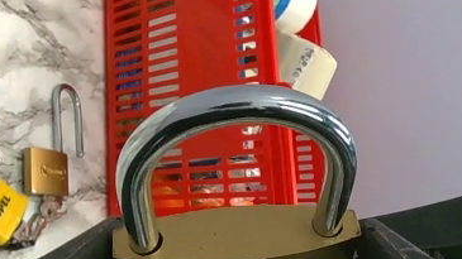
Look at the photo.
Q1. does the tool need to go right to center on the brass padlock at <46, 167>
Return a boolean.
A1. false

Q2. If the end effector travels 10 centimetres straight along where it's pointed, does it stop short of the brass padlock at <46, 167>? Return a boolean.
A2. true

